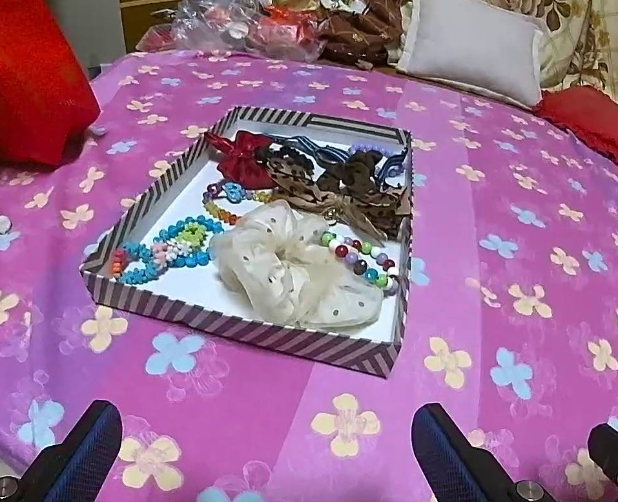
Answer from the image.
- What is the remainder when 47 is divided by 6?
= The remainder is 5.
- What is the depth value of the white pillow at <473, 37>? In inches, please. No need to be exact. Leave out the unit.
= 36
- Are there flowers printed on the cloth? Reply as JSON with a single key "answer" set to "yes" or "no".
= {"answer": "yes"}
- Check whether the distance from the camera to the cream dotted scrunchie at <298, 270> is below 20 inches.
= yes
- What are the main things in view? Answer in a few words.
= Striped tray, scrunchies, beaded bracelets, pillow, flowered cloth
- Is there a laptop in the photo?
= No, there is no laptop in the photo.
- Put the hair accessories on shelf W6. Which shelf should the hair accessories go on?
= They should go on shelf W6.
